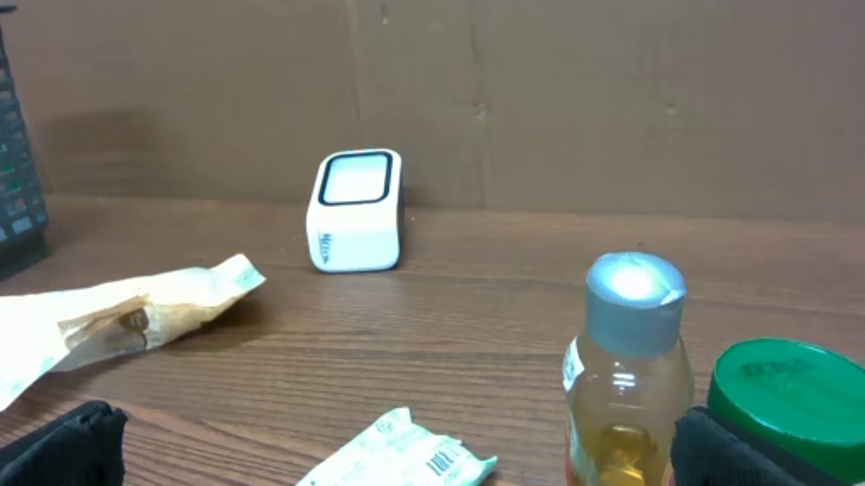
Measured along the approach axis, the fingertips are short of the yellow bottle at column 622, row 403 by 6.9 cm.
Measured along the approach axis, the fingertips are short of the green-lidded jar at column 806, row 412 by 9.9 cm.
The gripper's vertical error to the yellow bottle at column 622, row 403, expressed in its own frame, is 5.5 cm down.
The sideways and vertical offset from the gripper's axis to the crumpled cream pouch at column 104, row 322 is 23.8 cm to the left and 16.6 cm down.
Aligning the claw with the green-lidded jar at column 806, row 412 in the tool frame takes 15.9 cm to the right and 8.7 cm down.
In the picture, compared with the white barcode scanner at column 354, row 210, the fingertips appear lower.
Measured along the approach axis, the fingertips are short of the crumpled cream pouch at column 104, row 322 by 27.8 cm.
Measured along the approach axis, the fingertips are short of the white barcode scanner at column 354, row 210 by 41.5 cm.
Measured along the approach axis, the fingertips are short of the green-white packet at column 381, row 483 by 13.2 cm.
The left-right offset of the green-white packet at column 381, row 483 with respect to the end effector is 1.6 cm to the left.
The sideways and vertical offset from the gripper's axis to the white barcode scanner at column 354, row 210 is 5.8 cm to the left and 13.0 cm down.
